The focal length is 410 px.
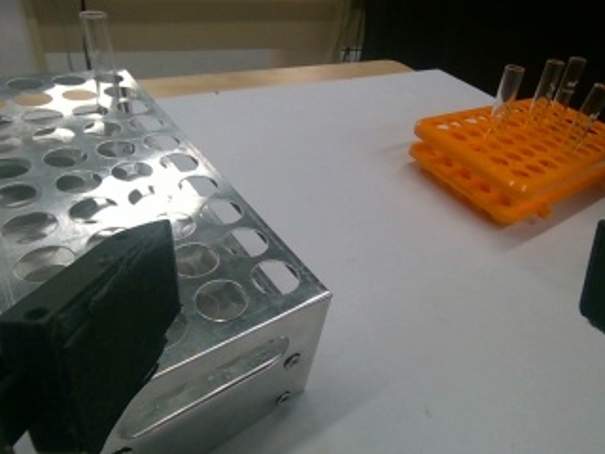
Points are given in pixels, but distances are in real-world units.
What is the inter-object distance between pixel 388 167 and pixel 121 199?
26.7 cm

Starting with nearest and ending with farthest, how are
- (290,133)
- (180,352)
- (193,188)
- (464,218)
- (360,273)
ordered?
(180,352), (193,188), (360,273), (464,218), (290,133)

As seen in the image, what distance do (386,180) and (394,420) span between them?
8.93 inches

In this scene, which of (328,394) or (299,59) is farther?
(299,59)

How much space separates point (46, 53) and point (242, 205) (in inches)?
60.28

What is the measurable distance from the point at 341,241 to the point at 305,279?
5.37 inches

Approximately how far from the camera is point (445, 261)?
0.30 metres

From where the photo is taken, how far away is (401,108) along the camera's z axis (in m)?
0.52

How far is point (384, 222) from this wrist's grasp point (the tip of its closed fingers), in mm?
220

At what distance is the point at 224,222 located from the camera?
0.619 ft

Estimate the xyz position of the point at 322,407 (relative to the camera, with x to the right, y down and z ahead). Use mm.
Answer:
(10, 89, 202)

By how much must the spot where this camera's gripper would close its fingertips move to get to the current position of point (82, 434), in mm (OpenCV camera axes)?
(-51, 23, -50)

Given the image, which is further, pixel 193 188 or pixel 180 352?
pixel 193 188

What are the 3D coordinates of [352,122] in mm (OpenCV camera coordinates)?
(58, -120, 465)

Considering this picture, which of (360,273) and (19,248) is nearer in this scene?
(19,248)

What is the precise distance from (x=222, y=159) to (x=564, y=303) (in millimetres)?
293

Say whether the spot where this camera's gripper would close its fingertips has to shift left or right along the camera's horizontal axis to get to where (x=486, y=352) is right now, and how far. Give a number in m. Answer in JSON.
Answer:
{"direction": "right", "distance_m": 0.092}

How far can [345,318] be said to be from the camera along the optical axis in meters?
0.25

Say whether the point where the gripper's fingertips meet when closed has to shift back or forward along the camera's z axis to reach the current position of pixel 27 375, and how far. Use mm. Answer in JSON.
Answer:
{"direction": "back", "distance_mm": 53}

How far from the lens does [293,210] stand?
32.3 cm

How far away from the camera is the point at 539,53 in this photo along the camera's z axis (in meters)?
1.08

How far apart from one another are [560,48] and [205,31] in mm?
1229

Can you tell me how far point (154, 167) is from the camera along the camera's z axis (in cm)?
21.4

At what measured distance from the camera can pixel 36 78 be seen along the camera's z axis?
27.3 centimetres

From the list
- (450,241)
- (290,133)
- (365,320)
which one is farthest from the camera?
(290,133)

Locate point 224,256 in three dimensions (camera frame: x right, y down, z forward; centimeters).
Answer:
(-3.2, 1.2, 17.1)

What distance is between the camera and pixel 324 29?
184.0 centimetres
